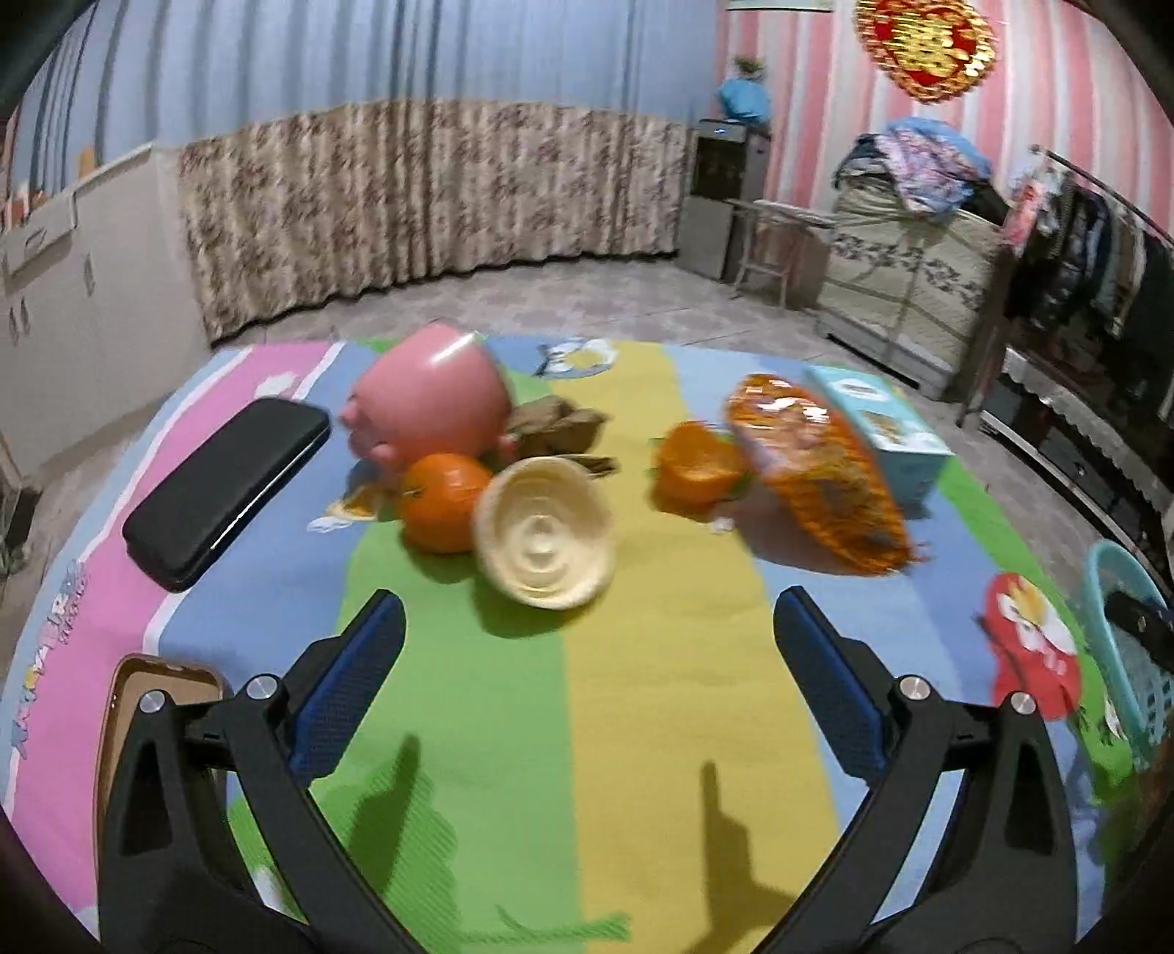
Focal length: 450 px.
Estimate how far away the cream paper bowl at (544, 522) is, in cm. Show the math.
Real size: about 6.2 cm
Opposite edges: (535, 458), (550, 611)
Size in pixels = sqrt((550 - 535)^2 + (611 - 458)^2) = 154 px
Depth = focal length * real size / size in pixels = 450 * 6.2 / 154 = 18.1 cm
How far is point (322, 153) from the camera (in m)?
1.357
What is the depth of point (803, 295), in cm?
223.5
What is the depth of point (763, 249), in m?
2.297
